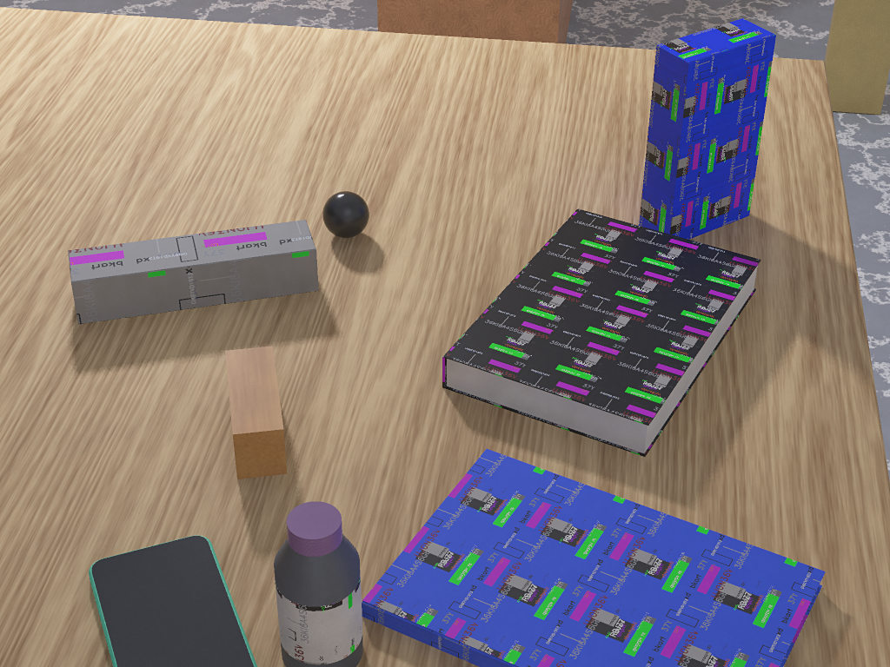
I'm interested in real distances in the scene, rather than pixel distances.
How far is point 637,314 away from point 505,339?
0.340ft

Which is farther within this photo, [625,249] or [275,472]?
[625,249]

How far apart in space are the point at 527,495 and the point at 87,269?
1.289ft

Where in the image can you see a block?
(255, 412)

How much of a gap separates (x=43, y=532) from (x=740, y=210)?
0.64m

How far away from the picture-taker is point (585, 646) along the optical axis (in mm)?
852

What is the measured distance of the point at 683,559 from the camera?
0.91 m

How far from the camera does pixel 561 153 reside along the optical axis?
1.35 meters

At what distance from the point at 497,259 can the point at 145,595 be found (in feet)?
1.45

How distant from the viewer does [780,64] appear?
1497mm

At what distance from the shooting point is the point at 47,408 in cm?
104.6

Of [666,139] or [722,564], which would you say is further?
[666,139]

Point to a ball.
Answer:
[346,214]

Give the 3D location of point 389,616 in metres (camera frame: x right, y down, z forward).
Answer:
(-0.033, 0.167, 0.874)

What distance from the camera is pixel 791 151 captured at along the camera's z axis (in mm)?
1352

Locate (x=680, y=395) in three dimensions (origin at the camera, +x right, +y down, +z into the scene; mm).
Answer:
(168, 44, 1052)

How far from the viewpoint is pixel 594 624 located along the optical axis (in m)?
0.87

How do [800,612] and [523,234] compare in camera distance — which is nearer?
[800,612]

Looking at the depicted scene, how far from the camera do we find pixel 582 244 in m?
1.17
